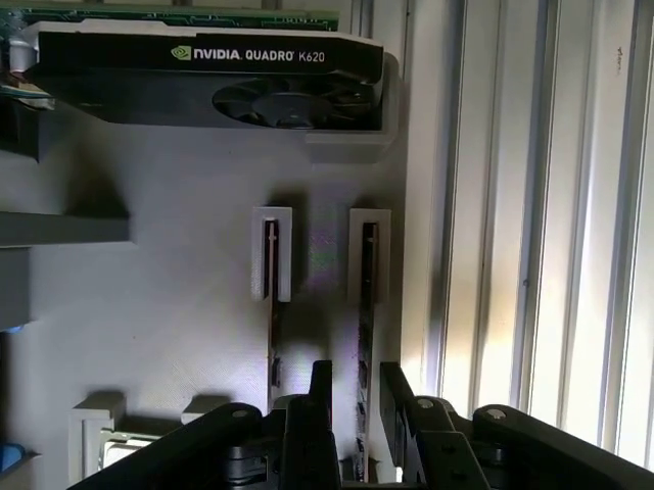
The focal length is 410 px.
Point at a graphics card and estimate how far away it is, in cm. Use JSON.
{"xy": [137, 71], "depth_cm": 9.6}
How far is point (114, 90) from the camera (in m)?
0.108
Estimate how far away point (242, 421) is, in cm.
10.2
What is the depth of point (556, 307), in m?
0.176
